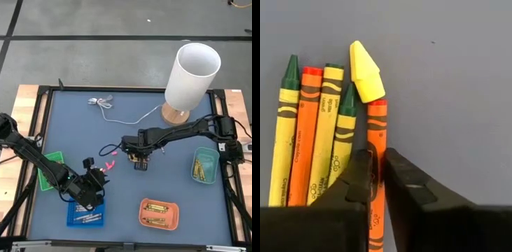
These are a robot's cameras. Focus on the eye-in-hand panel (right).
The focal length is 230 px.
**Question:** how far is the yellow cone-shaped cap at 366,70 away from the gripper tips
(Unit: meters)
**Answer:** 0.044

